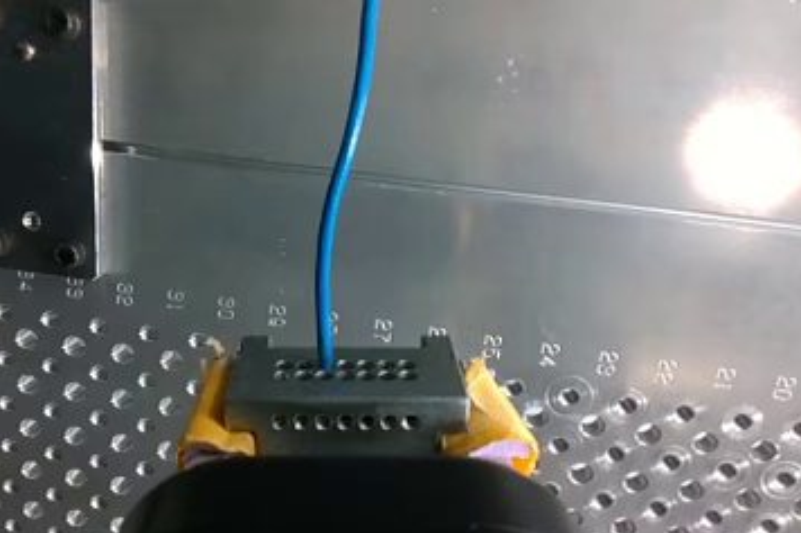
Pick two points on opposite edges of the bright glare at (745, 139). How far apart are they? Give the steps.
Actual size ≈ 3.7 cm
Edges: (745, 95), (745, 212)
Apparent size = 212 - 95 = 117 px
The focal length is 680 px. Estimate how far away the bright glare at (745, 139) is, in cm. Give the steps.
Depth = focal length * actual size / apparent size = 680 * 3.7 / 117 = 21.5 cm
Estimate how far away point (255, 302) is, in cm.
25.4
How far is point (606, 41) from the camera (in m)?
0.212
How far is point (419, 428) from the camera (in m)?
0.114
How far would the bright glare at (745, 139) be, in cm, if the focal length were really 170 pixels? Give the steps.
Depth = focal length * actual size / apparent size = 170 * 3.7 / 117 = 5.4 cm
